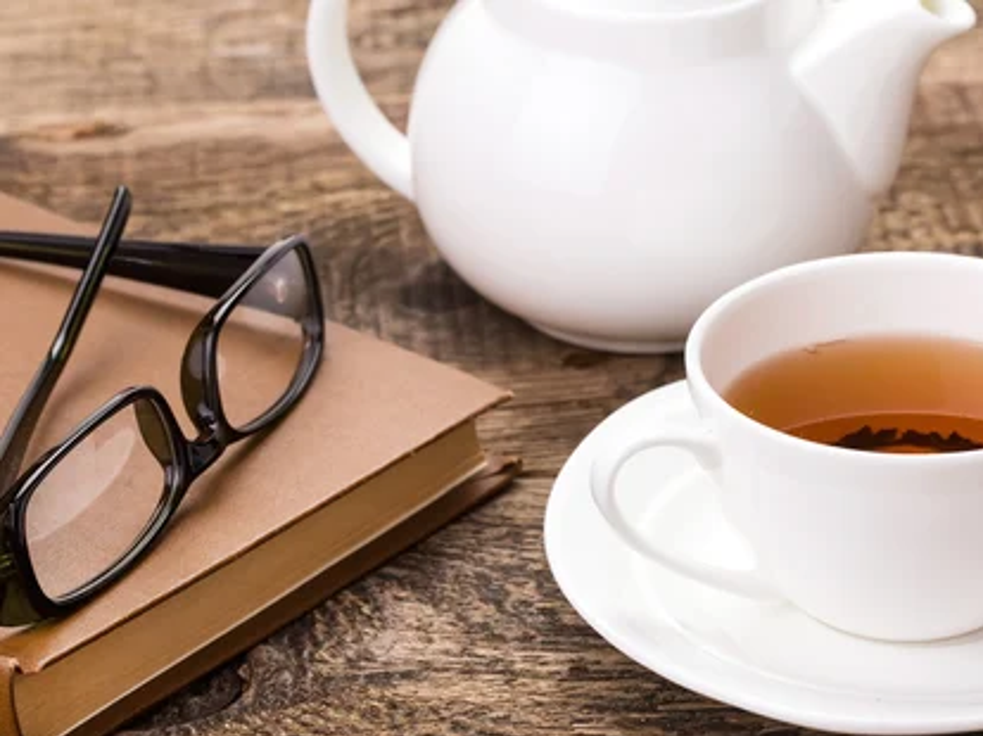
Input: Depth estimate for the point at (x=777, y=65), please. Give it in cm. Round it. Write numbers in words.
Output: Sixty-nine centimetres
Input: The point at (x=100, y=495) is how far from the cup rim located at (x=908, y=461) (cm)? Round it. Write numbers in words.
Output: Eighteen centimetres
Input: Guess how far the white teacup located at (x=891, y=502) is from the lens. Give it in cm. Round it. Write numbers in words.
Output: Fifty-six centimetres
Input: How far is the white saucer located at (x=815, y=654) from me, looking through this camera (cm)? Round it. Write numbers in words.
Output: Fifty-nine centimetres
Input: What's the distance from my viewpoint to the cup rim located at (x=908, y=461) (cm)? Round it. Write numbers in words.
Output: Fifty-five centimetres
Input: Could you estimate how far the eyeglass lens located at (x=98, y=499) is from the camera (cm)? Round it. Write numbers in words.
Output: Sixty-one centimetres
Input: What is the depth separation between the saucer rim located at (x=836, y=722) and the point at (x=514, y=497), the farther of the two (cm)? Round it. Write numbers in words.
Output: Thirteen centimetres
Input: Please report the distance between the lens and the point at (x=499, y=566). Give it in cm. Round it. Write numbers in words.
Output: Sixty-five centimetres
